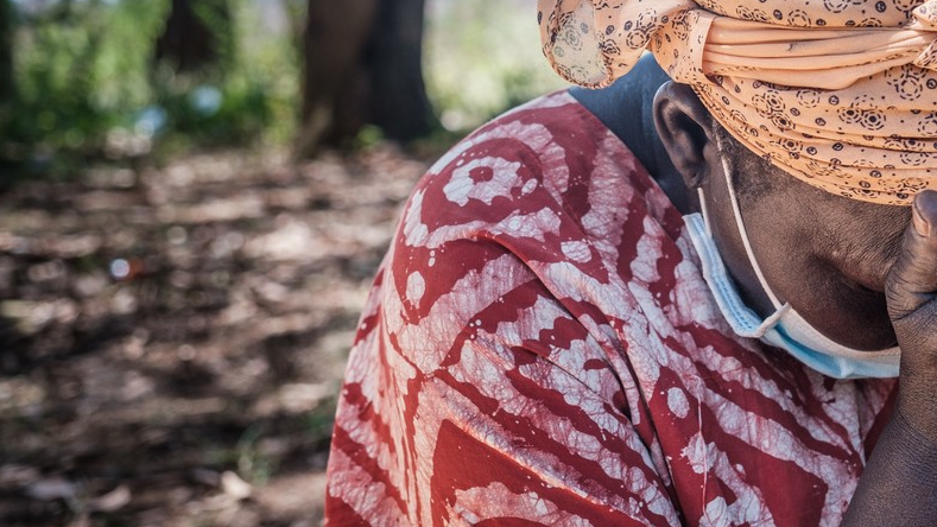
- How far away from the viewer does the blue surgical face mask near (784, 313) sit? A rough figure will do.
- Approximately 80 centimeters.
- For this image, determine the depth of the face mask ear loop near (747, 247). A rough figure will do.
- Approximately 80 centimeters.
